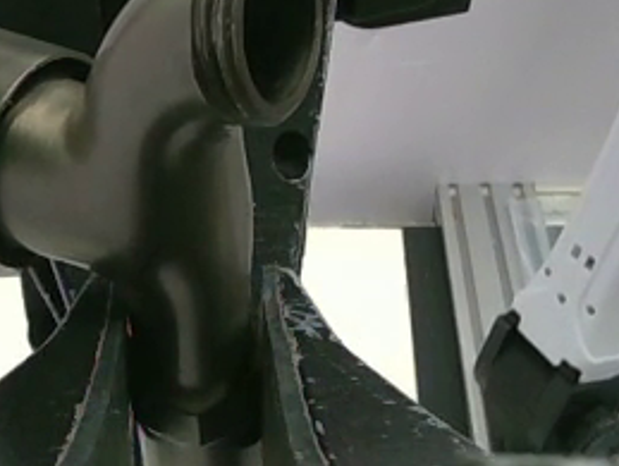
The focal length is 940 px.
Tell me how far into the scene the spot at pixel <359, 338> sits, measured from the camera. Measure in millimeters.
771 mm
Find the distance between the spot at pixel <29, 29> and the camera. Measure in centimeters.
16.6 cm
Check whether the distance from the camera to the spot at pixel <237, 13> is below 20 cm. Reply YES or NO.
YES
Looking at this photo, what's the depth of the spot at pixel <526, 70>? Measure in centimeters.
81.2 cm
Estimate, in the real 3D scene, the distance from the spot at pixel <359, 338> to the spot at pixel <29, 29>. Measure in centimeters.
62.4 cm
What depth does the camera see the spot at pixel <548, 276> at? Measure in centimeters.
55.7 cm
